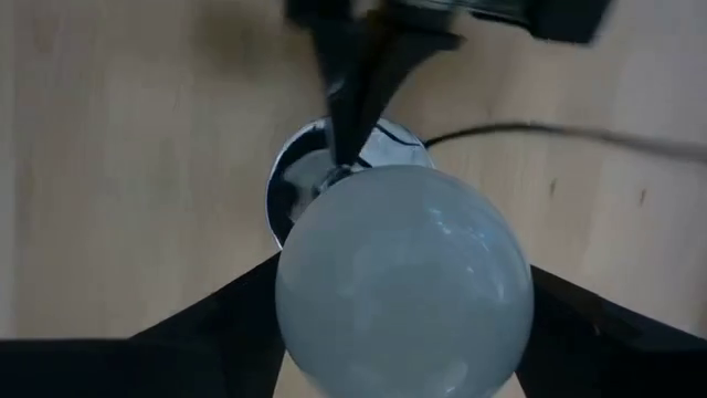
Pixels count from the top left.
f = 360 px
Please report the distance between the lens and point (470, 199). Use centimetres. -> ~7.7cm.
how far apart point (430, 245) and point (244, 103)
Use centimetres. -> ~16.4cm.
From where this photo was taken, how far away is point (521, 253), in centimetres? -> ~8.0cm.
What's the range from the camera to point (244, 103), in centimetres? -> ~20.0cm.
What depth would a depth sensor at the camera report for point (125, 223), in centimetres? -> ~19.7cm.
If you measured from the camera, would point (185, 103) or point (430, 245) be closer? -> Point (430, 245).
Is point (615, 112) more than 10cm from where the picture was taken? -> Yes.
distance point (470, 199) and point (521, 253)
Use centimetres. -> ~1.8cm.
